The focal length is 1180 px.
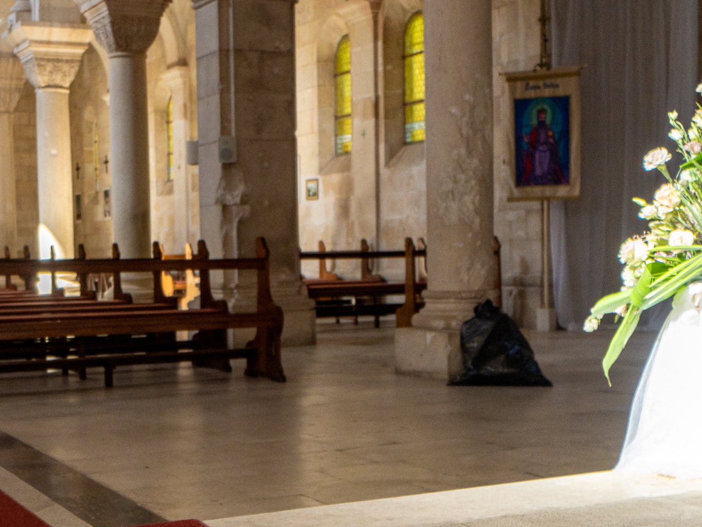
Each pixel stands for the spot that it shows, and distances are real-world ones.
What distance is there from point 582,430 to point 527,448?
566 millimetres

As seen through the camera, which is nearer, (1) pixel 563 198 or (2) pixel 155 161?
(1) pixel 563 198

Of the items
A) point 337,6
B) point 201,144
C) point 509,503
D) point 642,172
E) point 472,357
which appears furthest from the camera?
point 337,6

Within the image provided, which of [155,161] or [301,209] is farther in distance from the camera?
[155,161]

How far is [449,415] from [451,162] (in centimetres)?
204

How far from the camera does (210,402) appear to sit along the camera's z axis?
6429mm

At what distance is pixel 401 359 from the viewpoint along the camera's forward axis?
7.49m

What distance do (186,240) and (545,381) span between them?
36.4 ft

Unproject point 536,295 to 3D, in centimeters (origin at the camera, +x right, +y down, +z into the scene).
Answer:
(169, 31, 1103)

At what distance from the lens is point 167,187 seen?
19048 millimetres

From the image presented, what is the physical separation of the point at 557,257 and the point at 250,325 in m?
4.43

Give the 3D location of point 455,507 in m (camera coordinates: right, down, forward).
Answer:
(0.31, 0.73, 3.52)

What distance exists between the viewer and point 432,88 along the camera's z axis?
7.32 meters

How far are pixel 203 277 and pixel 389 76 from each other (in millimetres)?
6370

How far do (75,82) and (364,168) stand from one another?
9.22 meters

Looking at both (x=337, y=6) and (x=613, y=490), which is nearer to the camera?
(x=613, y=490)

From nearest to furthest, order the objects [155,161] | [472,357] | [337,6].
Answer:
[472,357]
[337,6]
[155,161]

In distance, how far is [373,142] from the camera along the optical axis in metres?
14.2

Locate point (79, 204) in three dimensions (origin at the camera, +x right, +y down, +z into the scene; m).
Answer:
(-5.04, -1.09, 21.60)

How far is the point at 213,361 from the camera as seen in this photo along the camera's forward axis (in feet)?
26.7

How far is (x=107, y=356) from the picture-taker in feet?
23.5

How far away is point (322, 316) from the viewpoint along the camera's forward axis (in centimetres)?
1147

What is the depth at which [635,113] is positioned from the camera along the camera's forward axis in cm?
1126
